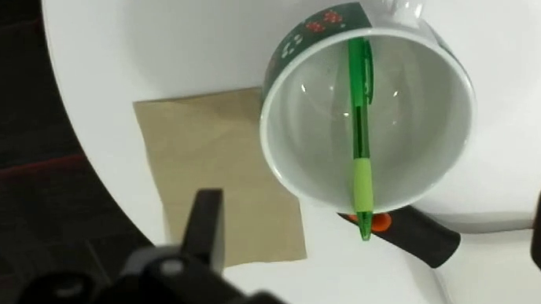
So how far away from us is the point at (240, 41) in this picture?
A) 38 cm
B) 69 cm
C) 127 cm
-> A
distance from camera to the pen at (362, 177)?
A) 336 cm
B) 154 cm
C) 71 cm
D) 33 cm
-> D
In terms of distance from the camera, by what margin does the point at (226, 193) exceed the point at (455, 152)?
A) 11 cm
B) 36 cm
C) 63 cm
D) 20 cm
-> A
